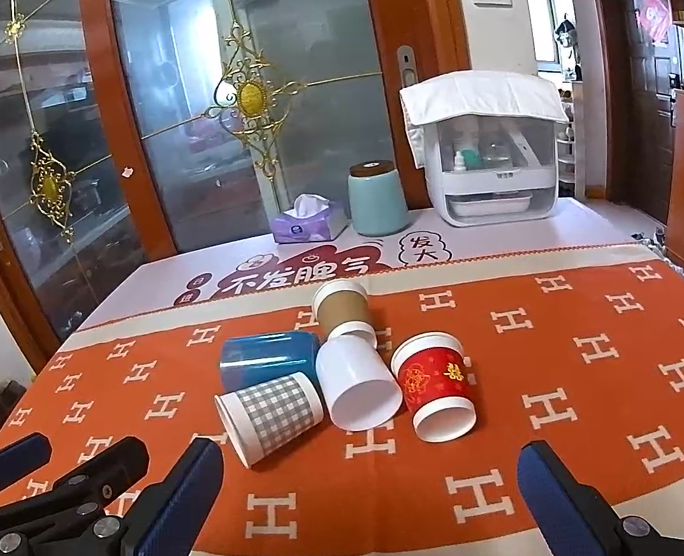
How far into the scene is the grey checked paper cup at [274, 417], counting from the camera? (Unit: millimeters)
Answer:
About 321 millimeters.
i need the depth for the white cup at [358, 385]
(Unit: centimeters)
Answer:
About 32.7 centimeters.
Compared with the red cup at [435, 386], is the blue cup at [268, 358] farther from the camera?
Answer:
Yes.
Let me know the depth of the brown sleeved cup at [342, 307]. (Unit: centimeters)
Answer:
About 44.3 centimeters.
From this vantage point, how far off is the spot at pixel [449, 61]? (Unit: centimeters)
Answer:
About 75.1 centimeters.
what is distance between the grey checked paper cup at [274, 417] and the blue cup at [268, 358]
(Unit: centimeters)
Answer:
About 8.4 centimeters.
